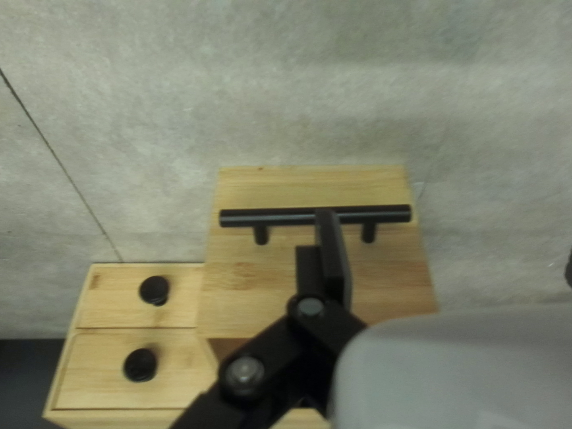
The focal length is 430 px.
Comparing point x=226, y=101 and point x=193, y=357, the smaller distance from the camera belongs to point x=226, y=101.
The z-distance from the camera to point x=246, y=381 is 9.5 centimeters.
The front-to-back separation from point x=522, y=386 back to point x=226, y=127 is 26.0 centimeters.
